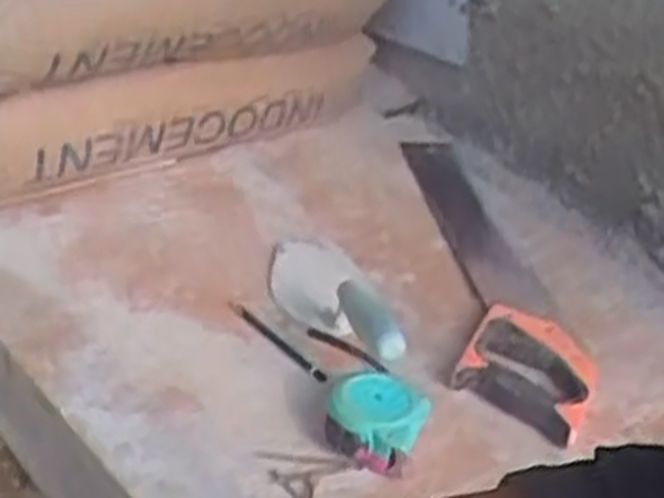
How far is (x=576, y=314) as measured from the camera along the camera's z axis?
41.25 inches

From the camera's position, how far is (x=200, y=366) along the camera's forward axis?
0.94m

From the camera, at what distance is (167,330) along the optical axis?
957mm

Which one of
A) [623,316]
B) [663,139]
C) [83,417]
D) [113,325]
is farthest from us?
[663,139]

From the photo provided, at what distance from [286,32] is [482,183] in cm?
30.1

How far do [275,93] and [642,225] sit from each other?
1.443ft

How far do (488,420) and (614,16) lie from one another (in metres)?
0.52

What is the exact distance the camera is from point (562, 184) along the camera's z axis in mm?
1323

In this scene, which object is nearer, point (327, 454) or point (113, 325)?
point (327, 454)

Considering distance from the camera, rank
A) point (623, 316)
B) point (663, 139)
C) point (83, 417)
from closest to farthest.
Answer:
point (83, 417) < point (623, 316) < point (663, 139)

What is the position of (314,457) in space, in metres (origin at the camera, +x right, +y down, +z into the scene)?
(-0.013, 0.158, 0.838)

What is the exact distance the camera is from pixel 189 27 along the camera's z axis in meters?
1.06

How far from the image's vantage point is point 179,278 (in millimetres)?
1048

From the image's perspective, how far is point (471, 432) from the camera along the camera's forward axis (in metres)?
0.91

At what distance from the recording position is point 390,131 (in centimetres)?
146.4

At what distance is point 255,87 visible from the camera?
1246 mm

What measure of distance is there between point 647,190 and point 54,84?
0.66m

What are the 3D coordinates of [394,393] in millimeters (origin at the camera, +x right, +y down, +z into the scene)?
(50, 115, 881)

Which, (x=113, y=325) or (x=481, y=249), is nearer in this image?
(x=113, y=325)

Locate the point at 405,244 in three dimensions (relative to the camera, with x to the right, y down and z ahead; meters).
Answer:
(0.078, -0.005, 1.175)

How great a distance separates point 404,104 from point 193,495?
2.589 ft

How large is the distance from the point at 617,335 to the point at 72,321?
493 mm

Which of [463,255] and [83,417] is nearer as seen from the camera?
[83,417]
